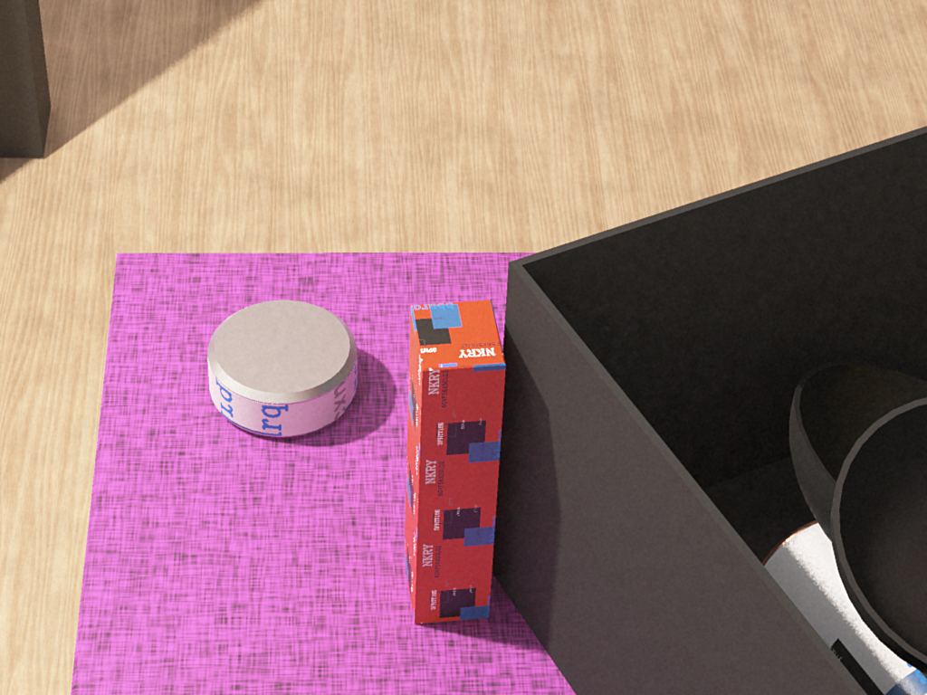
1. Could you estimate how far the spot at [785, 313] is from the camera (cm)?
116.9 cm.
2. what's the real distance the can seen at [282, 368] to the box seen at [453, 458]
Measure in cm.
20.0 cm.
3. Kindly provide the distance between the spot at [721, 183] and the spot at [741, 273]. Measure in cm.
147.6 cm.
4. Find which of the box seen at [453, 458] and the can seen at [282, 368] lies farther from the camera.
The can.
5. what depth is the spot at [634, 320] at
Measure in cm.
111.1 cm.
6. Depth of the spot at [718, 450] from the viewer (cm)?
122.1 cm.
7. which of the spot at [741, 273] and the spot at [256, 33] does the camera see from farther away
The spot at [256, 33].
